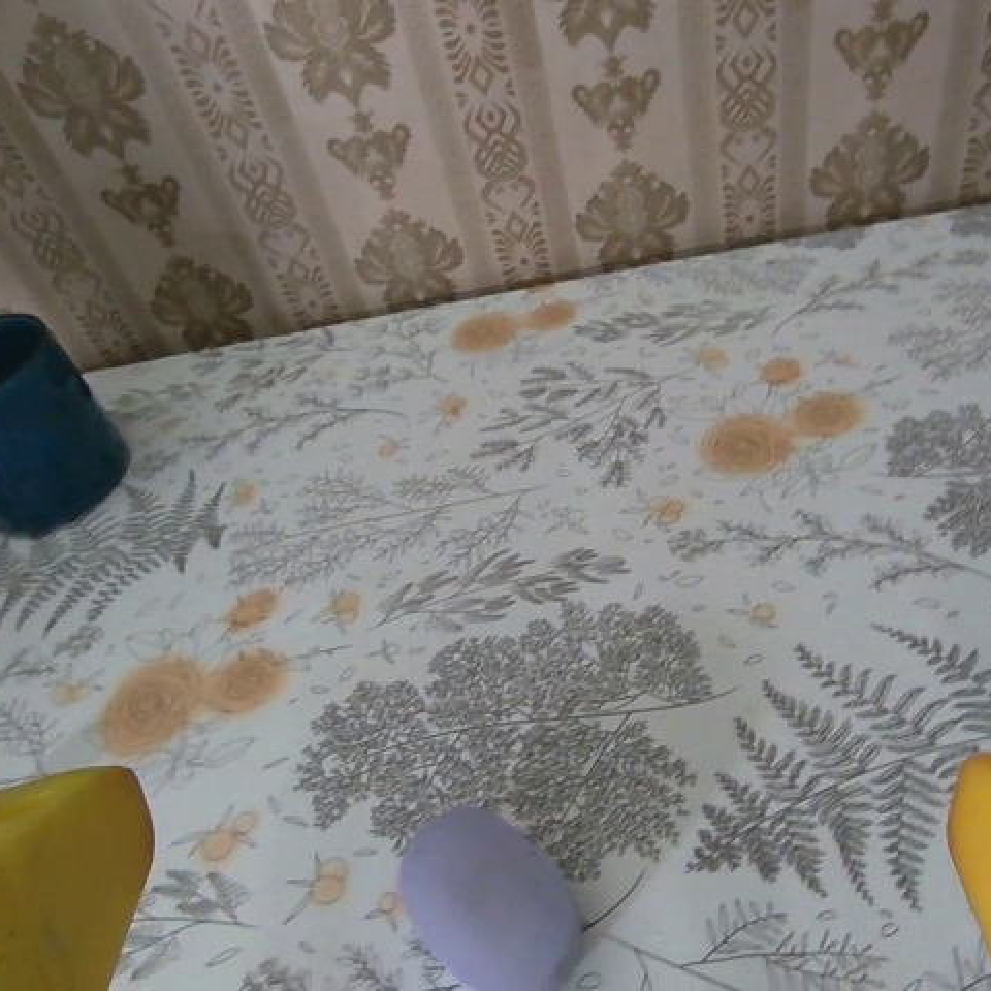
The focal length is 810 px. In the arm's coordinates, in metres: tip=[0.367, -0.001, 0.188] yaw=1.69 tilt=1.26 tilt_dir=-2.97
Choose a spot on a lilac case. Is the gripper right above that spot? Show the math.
Lilac case: pixel (490, 899)
Going straight down, the gripper lands: below the picture
Offset right in the picture ≈ -0.045 m
Offset up in the picture ≈ 0.047 m
Picture right, in the arm's axes = (cos(yaw), sin(yaw)) = (cos(1.69), sin(1.69)) = (-0.119, 0.993)
Picture up, in the arm's axes = (-sin(yaw), cos(yaw)) = (-0.993, -0.119)
Move = offset right × picture right + offset up × picture up = -0.045 × (-0.119, 0.993) + 0.047 × (-0.993, -0.119) = (-0.041, -0.050) m
Target = tip + move = (0.367, -0.001) + (-0.041, -0.050) = (0.326, -0.051) m
Length of the move = √((-0.041)² + (-0.050)²) = 0.065 m
Lined up (within 0.02 m)? 0.065 ≥ 0.02, so no
